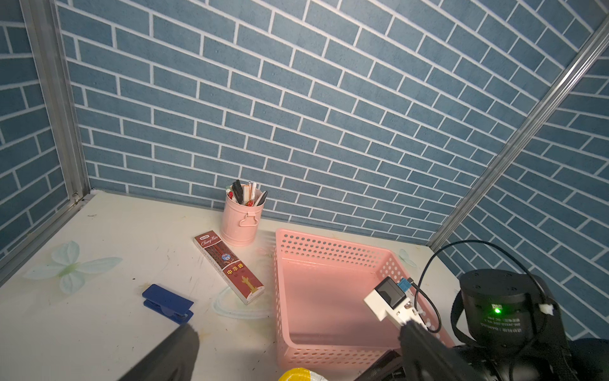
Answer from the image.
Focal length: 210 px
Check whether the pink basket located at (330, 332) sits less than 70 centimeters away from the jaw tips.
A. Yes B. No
A
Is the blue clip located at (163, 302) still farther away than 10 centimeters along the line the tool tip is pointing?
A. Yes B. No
A
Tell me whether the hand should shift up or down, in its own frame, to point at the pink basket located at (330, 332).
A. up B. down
B
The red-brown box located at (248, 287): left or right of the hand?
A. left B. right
A
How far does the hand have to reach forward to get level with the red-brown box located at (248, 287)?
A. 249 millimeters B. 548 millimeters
A
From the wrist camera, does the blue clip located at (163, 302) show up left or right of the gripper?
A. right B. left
B
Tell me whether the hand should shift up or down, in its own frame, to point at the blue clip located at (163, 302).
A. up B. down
B
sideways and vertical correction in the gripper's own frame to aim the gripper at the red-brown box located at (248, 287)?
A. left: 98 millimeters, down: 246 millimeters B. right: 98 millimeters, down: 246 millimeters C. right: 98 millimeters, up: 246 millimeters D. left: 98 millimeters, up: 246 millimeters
A
